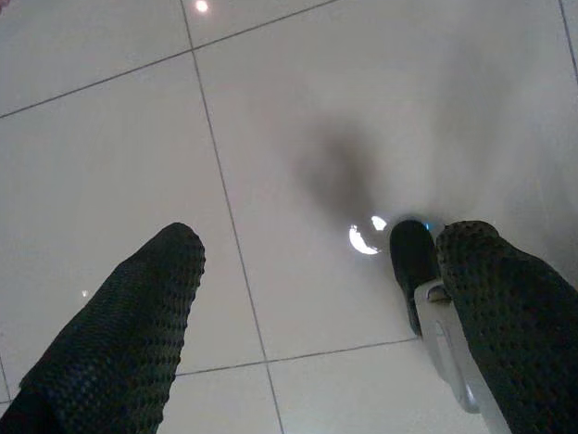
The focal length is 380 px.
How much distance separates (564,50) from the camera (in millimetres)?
543

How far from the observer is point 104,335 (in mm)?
59

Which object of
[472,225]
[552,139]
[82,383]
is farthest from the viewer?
[552,139]

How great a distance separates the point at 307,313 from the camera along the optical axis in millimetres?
643

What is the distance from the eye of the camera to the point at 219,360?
2.225 feet

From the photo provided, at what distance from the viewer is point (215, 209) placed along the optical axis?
659mm

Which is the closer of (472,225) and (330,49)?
(472,225)

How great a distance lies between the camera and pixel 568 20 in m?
0.54

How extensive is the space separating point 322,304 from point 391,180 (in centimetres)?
23.4

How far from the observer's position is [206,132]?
653 millimetres

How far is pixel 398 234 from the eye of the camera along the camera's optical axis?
59.7cm

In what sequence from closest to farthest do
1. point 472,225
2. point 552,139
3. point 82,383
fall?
1. point 82,383
2. point 472,225
3. point 552,139

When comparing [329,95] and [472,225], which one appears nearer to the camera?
[472,225]

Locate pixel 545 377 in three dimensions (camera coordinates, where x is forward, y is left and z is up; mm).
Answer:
(59, -40, -25)

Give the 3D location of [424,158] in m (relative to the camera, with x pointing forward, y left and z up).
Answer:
(0.589, -0.212, 0.092)

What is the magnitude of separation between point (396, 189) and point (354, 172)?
7.3cm

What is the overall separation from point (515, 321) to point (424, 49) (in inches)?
23.89

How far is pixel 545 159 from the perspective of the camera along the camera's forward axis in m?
0.56

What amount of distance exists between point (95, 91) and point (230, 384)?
23.11 inches

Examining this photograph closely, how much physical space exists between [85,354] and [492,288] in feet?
0.23

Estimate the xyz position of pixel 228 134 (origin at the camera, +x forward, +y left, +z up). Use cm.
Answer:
(64.6, 10.3, 14.0)

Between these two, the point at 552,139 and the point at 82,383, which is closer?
the point at 82,383

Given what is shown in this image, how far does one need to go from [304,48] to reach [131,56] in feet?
1.03
